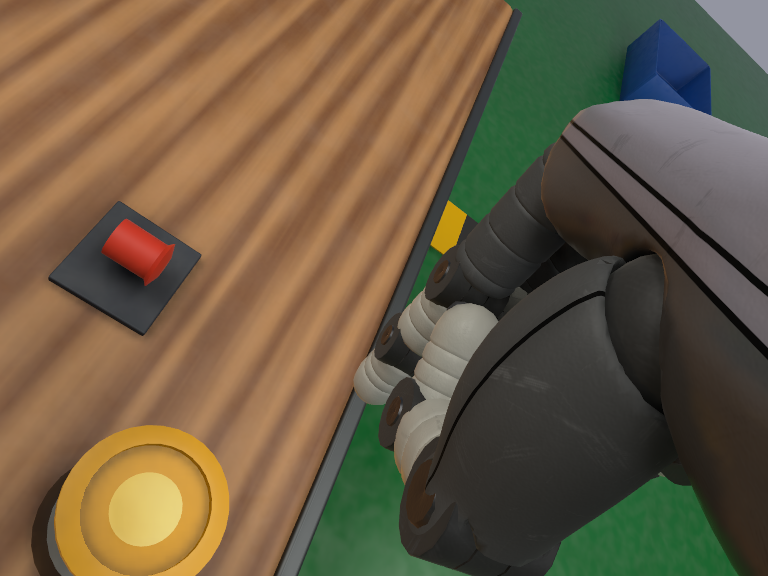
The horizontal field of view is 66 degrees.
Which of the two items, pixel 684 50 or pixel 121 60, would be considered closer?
pixel 121 60

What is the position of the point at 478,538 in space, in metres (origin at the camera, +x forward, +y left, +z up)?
(0.091, -0.014, -0.038)

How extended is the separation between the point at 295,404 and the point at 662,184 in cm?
52.1

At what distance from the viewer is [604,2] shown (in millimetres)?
3497

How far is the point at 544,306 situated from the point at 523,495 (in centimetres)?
2.7

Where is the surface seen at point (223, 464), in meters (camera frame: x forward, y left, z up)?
(0.513, 0.139, -0.153)

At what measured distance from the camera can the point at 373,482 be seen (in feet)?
4.755

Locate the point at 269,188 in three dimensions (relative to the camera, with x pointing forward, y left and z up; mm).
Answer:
(660, 127, 111)

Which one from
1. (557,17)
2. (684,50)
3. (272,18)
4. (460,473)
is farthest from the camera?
(684,50)

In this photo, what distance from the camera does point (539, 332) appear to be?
79 millimetres

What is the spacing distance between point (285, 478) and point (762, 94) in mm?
5073

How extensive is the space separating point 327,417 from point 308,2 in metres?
0.581

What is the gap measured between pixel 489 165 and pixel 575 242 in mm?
2208

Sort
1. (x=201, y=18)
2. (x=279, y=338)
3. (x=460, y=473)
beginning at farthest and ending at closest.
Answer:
(x=201, y=18)
(x=279, y=338)
(x=460, y=473)

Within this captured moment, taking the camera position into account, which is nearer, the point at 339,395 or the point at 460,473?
the point at 460,473

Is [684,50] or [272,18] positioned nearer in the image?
[272,18]

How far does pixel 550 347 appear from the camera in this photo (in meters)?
0.077

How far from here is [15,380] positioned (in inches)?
17.98

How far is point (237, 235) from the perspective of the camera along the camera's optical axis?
2.012 feet

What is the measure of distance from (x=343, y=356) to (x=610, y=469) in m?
0.551

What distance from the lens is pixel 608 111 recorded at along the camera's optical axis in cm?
10.7

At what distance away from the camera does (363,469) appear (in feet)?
4.755

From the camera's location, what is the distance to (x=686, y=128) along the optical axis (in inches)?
3.52
